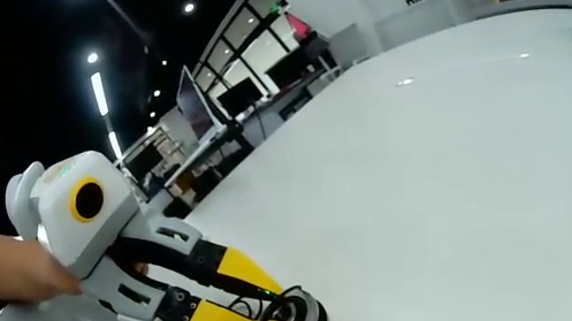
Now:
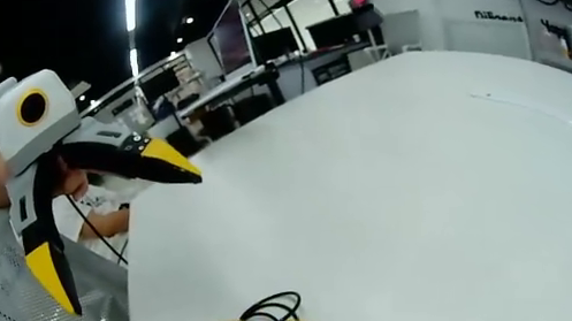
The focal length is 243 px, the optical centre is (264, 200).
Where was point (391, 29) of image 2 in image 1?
[339, 48]
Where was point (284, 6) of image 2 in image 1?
[239, 57]
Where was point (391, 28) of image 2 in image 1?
[338, 47]
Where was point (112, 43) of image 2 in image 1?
[90, 129]
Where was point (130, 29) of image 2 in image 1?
[104, 113]
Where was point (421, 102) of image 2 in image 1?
[356, 111]
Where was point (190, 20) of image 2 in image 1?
[157, 92]
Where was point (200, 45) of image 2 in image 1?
[174, 115]
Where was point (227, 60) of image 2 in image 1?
[196, 126]
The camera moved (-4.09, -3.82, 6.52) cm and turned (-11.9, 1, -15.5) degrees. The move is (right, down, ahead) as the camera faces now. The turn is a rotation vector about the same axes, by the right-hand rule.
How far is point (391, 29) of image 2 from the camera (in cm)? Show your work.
In image 1: (339, 48)
Lens distortion: too large to triangulate
Estimated depth: about 153.6 cm
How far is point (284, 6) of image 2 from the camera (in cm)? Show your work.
In image 1: (239, 57)
Lens distortion: too large to triangulate
Estimated depth: about 287.7 cm
